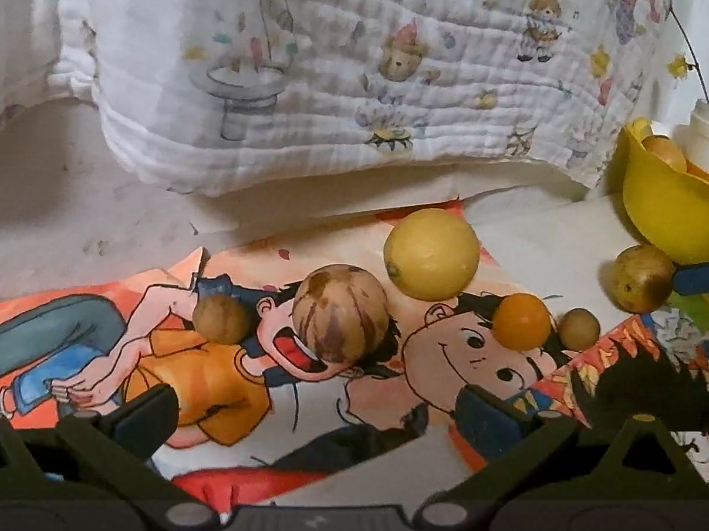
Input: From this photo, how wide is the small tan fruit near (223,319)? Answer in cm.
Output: 3.0 centimeters
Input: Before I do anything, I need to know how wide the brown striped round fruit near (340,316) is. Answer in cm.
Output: 4.9 centimeters
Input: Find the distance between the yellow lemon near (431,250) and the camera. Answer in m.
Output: 0.241 meters
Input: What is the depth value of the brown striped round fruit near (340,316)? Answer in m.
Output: 0.203 meters
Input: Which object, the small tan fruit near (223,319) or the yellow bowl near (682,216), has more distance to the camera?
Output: The yellow bowl
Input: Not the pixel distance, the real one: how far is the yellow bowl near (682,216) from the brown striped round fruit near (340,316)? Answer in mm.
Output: 340 millimeters
